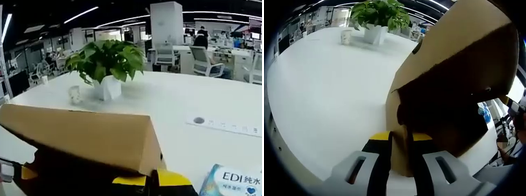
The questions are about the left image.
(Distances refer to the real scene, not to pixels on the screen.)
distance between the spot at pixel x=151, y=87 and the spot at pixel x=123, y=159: 76.1 cm
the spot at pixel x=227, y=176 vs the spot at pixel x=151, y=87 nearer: the spot at pixel x=227, y=176
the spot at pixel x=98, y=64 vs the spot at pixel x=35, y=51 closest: the spot at pixel x=98, y=64
